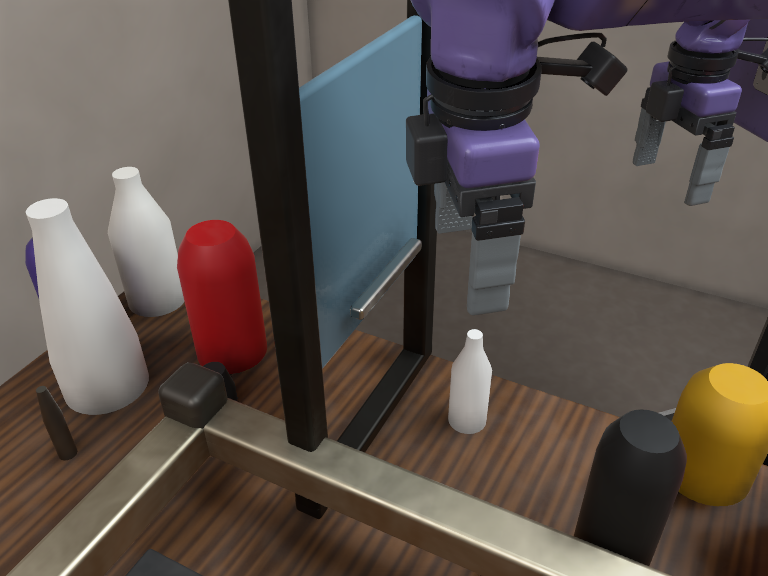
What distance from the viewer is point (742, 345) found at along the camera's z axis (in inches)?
80.11

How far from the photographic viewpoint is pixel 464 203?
1.449 feet

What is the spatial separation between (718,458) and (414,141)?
1.526 feet

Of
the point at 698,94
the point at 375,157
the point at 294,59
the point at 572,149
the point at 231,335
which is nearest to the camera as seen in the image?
the point at 294,59

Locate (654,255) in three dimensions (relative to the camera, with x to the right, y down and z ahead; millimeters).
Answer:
(853, -102, 2242)

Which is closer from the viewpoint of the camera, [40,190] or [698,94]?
[698,94]

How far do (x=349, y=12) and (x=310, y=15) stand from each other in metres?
0.15

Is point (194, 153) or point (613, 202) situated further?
point (613, 202)

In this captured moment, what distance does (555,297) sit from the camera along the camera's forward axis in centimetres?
221.9

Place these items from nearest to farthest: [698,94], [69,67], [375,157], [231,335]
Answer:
[375,157] → [698,94] → [231,335] → [69,67]

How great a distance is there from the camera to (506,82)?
414mm

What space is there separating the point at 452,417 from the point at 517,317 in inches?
54.31

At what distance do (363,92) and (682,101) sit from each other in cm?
40.5

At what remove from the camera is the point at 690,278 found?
222.8 cm

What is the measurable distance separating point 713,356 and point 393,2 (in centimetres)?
140.6

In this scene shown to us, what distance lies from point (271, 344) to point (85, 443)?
0.25m

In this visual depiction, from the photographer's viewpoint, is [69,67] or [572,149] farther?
[572,149]

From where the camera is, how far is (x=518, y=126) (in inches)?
17.04

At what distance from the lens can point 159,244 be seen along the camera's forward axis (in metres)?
0.92

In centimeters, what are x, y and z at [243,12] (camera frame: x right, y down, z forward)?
(-8.3, -16.4, 42.2)

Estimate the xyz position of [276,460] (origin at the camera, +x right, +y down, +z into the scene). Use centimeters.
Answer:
(-9.8, 15.8, 65.0)

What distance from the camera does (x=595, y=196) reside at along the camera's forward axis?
7.297 feet

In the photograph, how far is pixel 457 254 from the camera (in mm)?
2412
